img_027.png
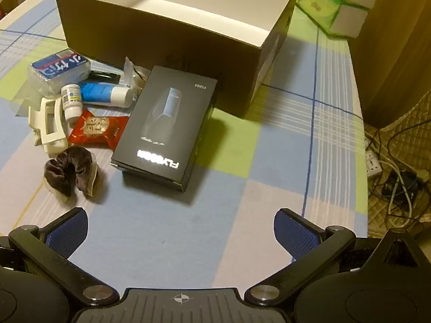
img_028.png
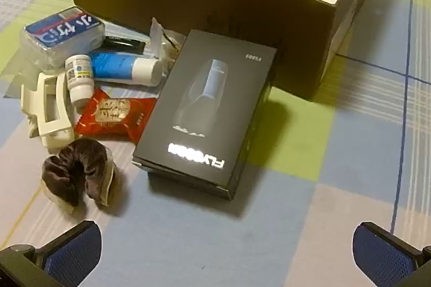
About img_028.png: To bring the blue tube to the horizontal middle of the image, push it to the right.
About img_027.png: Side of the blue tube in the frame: left.
